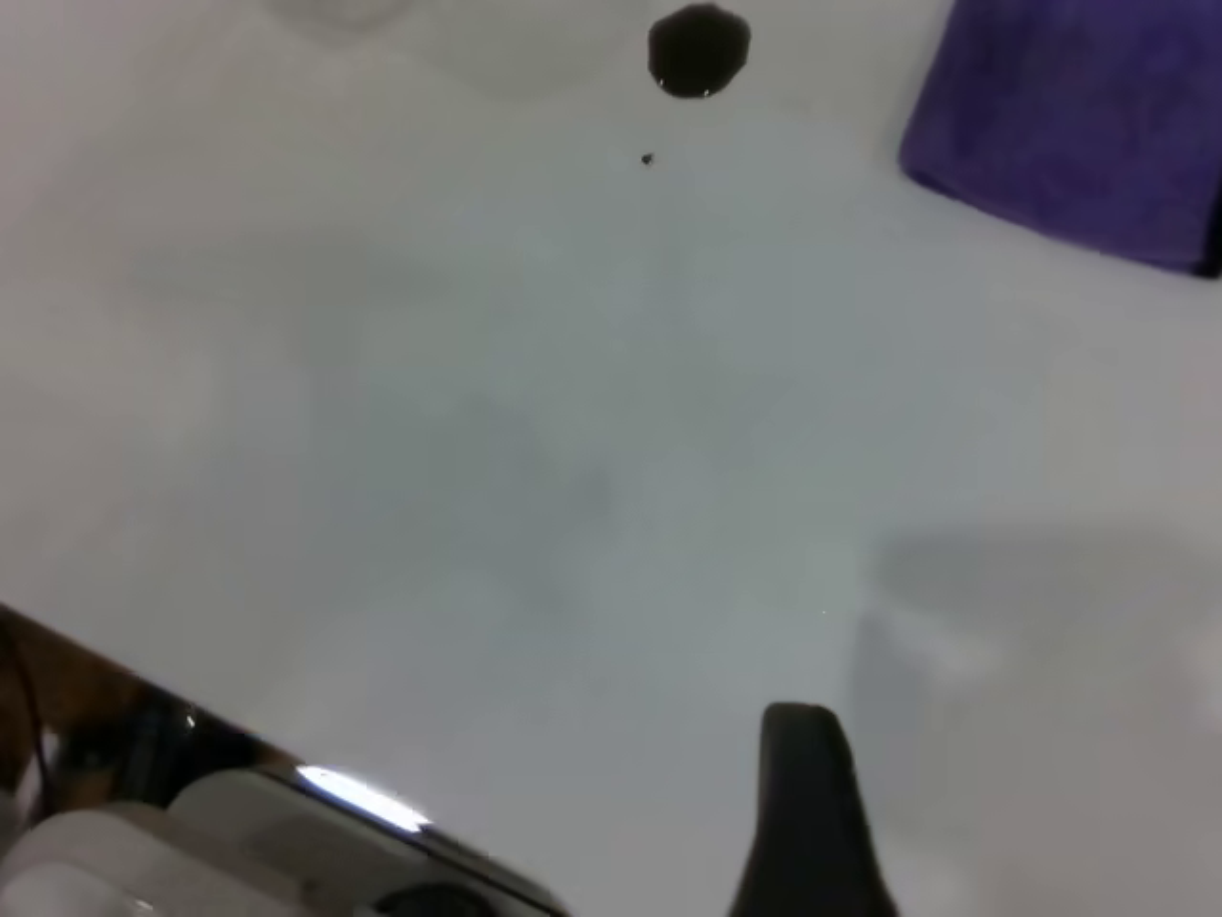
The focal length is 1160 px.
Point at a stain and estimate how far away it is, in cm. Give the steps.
Location: (697, 50)
Opposite edges: (648, 51), (747, 51)
Apparent span = 747 - 648 = 99 px
Real span ~ 3.5 cm
Depth = focal length * real span / apparent span = 1160 * 3.5 / 99 = 41.0 cm
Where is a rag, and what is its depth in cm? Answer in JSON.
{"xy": [1077, 123], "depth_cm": 37.9}
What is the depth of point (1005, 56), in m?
0.386
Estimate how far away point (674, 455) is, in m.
0.399
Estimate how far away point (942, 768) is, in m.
0.369
